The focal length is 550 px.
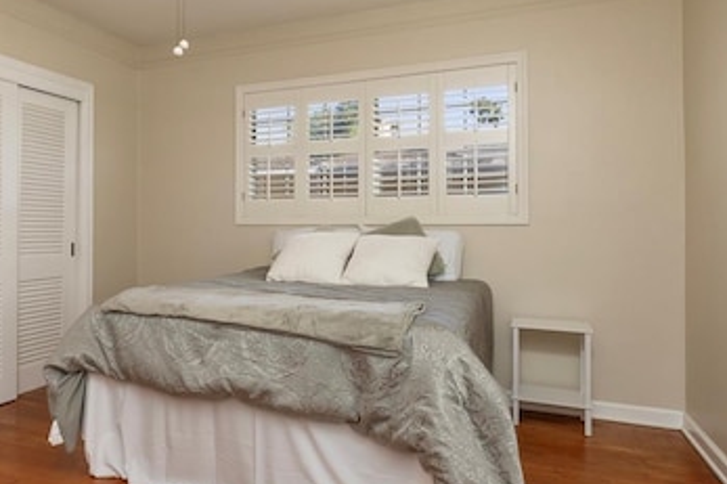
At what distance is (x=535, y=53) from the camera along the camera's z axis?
3.61 metres

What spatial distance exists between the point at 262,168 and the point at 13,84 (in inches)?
70.5

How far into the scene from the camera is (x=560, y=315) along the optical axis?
11.9ft

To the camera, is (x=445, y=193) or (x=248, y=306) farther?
(x=445, y=193)

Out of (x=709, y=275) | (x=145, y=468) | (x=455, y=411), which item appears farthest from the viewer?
(x=709, y=275)

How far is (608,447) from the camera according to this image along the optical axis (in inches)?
123

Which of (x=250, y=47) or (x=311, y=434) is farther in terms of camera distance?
(x=250, y=47)

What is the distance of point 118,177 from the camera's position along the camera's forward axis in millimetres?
4105

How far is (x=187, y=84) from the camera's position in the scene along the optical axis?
13.8 ft

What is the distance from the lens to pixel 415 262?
10.4 ft

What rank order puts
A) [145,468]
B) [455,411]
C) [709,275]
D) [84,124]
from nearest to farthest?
[455,411]
[145,468]
[709,275]
[84,124]

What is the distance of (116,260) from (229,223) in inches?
37.6

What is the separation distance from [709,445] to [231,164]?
10.5 feet

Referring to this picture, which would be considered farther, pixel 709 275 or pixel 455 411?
pixel 709 275

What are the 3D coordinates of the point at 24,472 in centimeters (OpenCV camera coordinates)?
(-152, 103, 225)

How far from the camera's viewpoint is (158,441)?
2230mm

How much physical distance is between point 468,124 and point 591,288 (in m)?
1.21

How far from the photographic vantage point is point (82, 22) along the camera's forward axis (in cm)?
362

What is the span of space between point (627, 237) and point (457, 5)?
5.65 ft

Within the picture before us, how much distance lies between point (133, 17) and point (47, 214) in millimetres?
1516

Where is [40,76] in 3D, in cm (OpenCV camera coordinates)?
(-213, -110, 327)

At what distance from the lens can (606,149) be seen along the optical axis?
140 inches

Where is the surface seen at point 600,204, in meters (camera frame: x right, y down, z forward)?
(1.31, -0.23, 3.57)
